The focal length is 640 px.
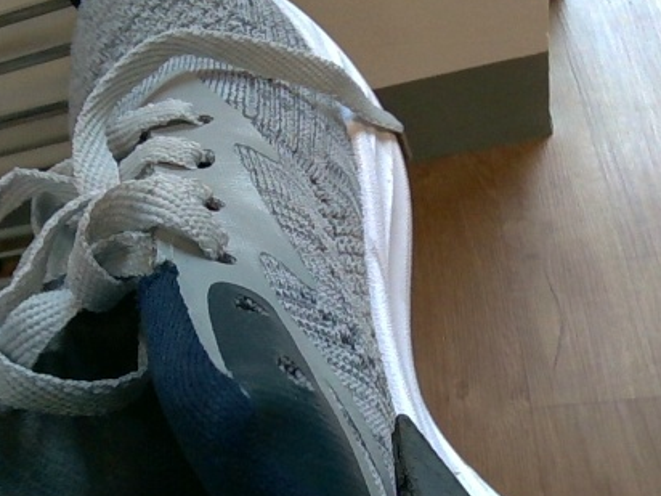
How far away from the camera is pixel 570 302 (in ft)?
2.034

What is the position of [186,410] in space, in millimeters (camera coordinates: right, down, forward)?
(-15, 17, 65)

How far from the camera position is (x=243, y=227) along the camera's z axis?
101 mm

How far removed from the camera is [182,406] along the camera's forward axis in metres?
0.066

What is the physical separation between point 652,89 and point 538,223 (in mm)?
223

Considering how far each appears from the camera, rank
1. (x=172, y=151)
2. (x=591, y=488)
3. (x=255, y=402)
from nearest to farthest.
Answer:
(x=255, y=402)
(x=172, y=151)
(x=591, y=488)

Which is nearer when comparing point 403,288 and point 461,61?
point 403,288

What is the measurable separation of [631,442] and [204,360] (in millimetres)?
566

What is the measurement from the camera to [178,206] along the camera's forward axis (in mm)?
92

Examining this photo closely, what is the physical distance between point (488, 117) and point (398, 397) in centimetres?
54.4

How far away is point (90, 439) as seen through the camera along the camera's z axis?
0.293ft

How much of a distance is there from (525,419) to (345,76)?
485 mm

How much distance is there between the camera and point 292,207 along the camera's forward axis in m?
0.120

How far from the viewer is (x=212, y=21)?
16.8cm

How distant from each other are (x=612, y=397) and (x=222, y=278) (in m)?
0.561

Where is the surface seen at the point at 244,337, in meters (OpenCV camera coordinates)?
(-0.010, 0.011, 0.076)

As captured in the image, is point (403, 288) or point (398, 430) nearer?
point (398, 430)

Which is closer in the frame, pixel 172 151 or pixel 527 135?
pixel 172 151

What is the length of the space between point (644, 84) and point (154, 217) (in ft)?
2.564

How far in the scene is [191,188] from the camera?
0.335ft

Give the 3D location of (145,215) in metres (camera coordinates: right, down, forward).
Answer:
(-0.026, -0.004, 0.091)

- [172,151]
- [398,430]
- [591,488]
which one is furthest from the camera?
[591,488]

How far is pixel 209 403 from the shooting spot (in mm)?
65
